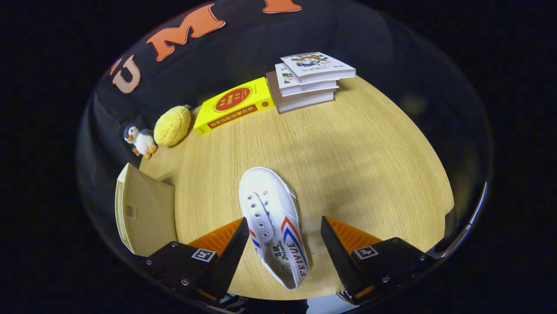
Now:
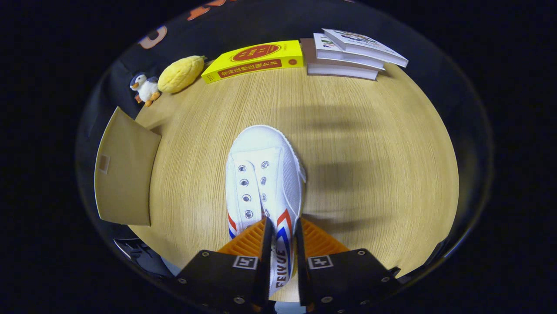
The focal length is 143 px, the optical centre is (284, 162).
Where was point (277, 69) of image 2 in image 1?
[254, 113]
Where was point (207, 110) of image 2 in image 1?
[209, 160]
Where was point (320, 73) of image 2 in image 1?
[289, 109]
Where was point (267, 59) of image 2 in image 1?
[245, 106]
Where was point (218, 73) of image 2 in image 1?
[208, 125]
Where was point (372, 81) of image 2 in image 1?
[331, 102]
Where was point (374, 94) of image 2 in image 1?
[334, 114]
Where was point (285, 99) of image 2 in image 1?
[267, 141]
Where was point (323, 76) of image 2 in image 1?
[291, 111]
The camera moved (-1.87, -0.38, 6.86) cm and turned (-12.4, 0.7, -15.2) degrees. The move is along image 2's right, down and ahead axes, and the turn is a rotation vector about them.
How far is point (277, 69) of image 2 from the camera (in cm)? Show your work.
Match in image 1: (254, 113)
Lens distortion: too large to triangulate
Depth ≈ 26.1 cm
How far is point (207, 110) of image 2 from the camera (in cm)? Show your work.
Match in image 1: (209, 160)
Lens distortion: too large to triangulate
Depth ≈ 25.5 cm
